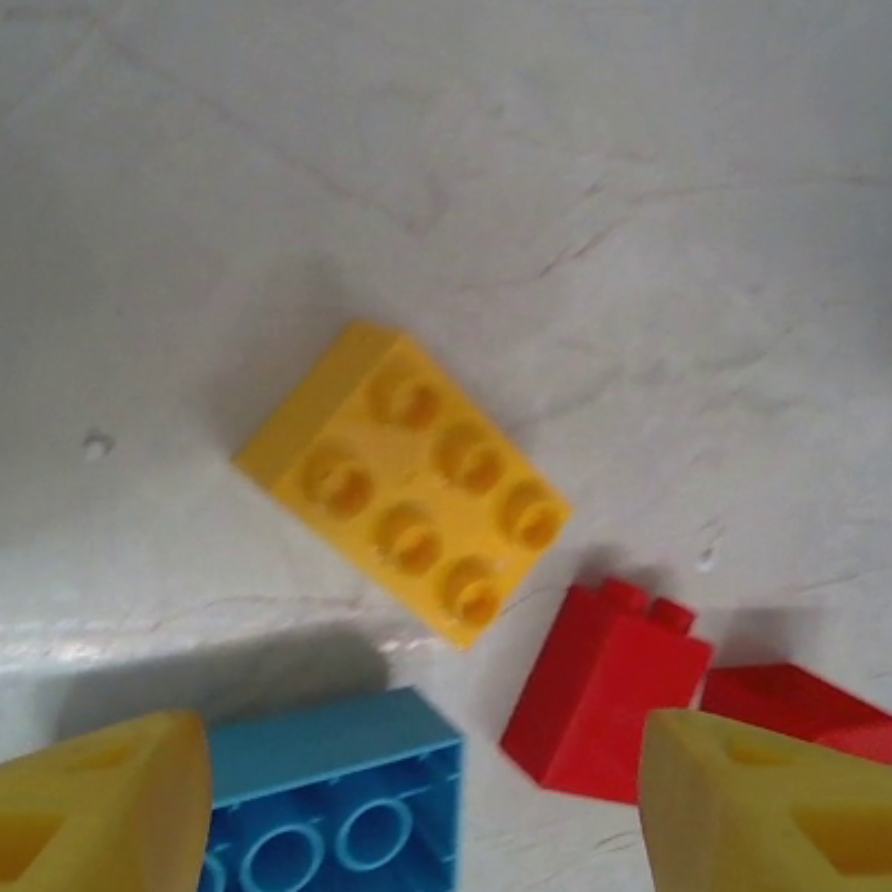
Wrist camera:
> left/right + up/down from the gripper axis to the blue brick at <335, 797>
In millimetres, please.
left 14 mm, down 44 mm
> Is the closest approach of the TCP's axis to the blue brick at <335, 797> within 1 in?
no
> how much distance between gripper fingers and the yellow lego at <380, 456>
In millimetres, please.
51 mm
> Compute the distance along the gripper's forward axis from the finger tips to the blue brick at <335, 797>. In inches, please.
1.3 in
